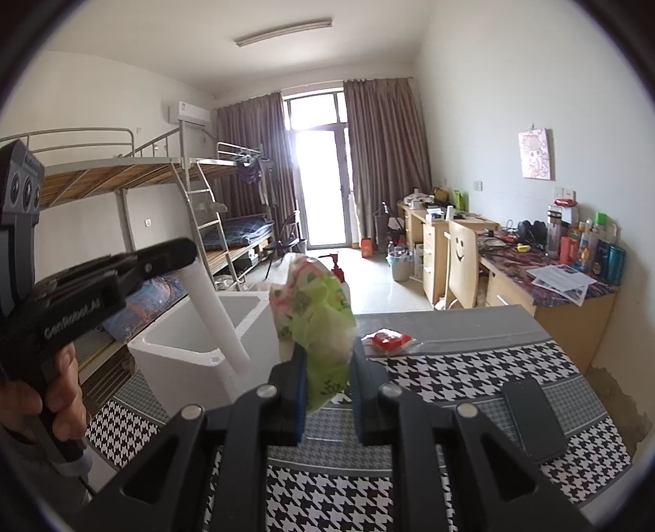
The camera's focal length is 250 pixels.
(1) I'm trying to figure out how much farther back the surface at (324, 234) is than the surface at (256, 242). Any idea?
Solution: My estimate is 2.5ft.
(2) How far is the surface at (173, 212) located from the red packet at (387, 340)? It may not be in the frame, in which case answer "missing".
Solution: That's roughly 10.7ft.
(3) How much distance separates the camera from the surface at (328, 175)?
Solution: That's 12.2ft.
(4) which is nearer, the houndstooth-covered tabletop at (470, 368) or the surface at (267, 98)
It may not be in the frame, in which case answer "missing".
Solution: Looks like the houndstooth-covered tabletop at (470, 368).
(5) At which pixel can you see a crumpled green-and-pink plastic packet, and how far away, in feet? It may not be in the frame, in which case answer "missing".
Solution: (315, 310), 0.4ft
